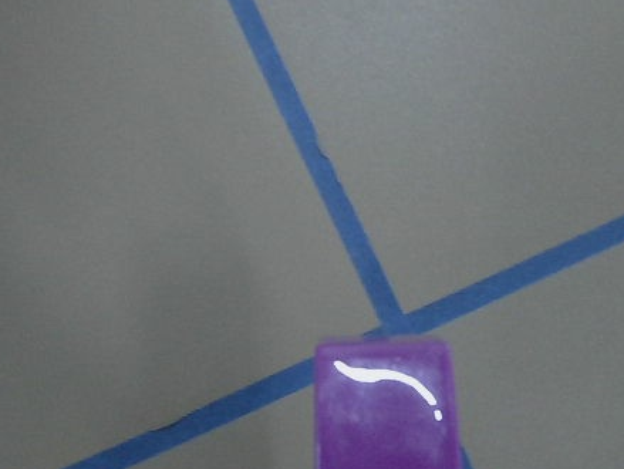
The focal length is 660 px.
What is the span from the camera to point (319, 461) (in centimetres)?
14.3

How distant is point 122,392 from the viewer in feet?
0.861

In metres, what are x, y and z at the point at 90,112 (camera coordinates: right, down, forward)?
(-0.093, -0.051, 0.286)

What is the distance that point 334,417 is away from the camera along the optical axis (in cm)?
14.5

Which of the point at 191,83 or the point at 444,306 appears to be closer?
the point at 444,306

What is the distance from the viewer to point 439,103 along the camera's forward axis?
279 mm

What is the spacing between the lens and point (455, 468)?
13.8cm

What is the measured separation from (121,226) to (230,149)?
0.055 metres

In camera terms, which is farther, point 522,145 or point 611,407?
point 522,145

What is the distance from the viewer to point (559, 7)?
0.285 meters

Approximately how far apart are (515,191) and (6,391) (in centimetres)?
22.0

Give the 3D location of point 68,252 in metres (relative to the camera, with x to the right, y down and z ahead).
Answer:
(-0.099, 0.007, 0.275)

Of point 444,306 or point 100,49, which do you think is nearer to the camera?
point 444,306

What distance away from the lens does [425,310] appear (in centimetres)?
26.2

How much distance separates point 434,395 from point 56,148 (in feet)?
0.677

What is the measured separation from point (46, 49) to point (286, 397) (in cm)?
18.0

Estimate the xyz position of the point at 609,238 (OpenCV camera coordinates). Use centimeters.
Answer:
(12.1, 0.1, 26.4)

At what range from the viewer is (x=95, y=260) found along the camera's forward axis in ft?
0.897

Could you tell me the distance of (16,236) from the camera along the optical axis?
0.909 feet

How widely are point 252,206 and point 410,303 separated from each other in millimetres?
76

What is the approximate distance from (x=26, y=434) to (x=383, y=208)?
6.60 inches
